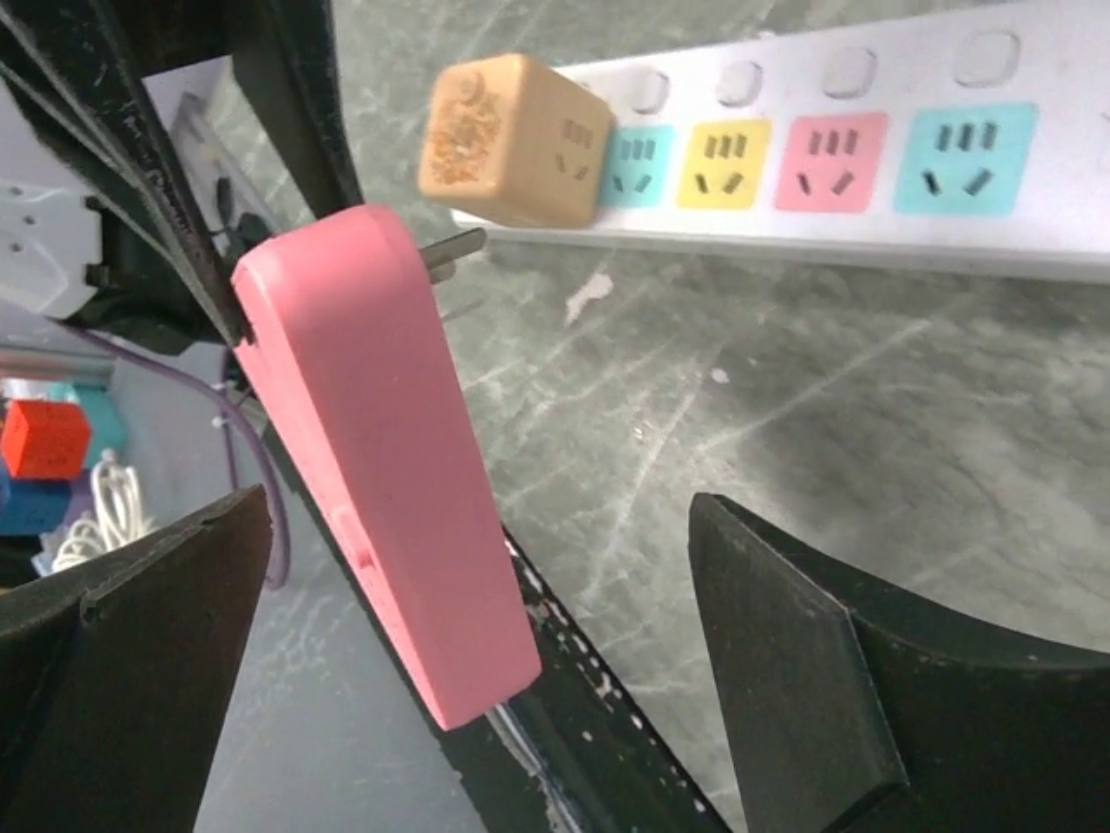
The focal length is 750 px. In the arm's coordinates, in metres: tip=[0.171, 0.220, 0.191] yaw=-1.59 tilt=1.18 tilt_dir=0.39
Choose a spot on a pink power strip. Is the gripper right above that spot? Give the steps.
Pink power strip: pixel (351, 365)
Where the gripper would land: (838, 511)
Error right in the picture: about -0.009 m
Error up in the picture: about 0.027 m
Picture right, in the arm's axes = (cos(yaw), sin(yaw)) = (cos(-1.59), sin(-1.59)) = (-0.019, -1.000)
Picture up, in the arm's axes = (-sin(yaw), cos(yaw)) = (1.000, -0.019)
Move = error right * picture right + error up * picture up = -0.009 * (-0.019, -1.000) + 0.027 * (1.000, -0.019) = (0.027, 0.008) m
Target = tip + move = (0.171, 0.220) + (0.027, 0.008) = (0.198, 0.228) m
Distance to move = sqrt(0.027^2 + 0.008^2) = 0.028 m
Lined up (within 0.02 m)? 0.028 >= 0.02, so no
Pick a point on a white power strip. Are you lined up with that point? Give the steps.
White power strip: pixel (994, 139)
Where the gripper would land: (838, 511)
Error right in the picture: about 0.066 m
Error up in the picture: about 0.110 m
Picture right, in the arm's axes = (cos(yaw), sin(yaw)) = (cos(-1.59), sin(-1.59)) = (-0.019, -1.000)
Picture up, in the arm's axes = (-sin(yaw), cos(yaw)) = (1.000, -0.019)
Move = error right * picture right + error up * picture up = 0.066 * (-0.019, -1.000) + 0.110 * (1.000, -0.019) = (0.109, -0.068) m
Target = tip + move = (0.171, 0.220) + (0.109, -0.068) = (0.280, 0.152) m
Distance to move = sqrt(0.109^2 + (-0.068)^2) = 0.128 m
Lined up (within 0.02 m)? 0.128 >= 0.02, so no
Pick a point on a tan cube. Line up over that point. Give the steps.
Tan cube: pixel (519, 129)
Where the gripper would land: (838, 511)
Error right in the picture: about -0.078 m
Error up in the picture: about 0.147 m
Picture right, in the arm's axes = (cos(yaw), sin(yaw)) = (cos(-1.59), sin(-1.59)) = (-0.019, -1.000)
Picture up, in the arm's axes = (-sin(yaw), cos(yaw)) = (1.000, -0.019)
Move = error right * picture right + error up * picture up = -0.078 * (-0.019, -1.000) + 0.147 * (1.000, -0.019) = (0.148, 0.075) m
Target = tip + move = (0.171, 0.220) + (0.148, 0.075) = (0.319, 0.295) m
Distance to move = sqrt(0.148^2 + 0.075^2) = 0.166 m
Already lined up (within 0.02 m)? 0.166 >= 0.02, so no
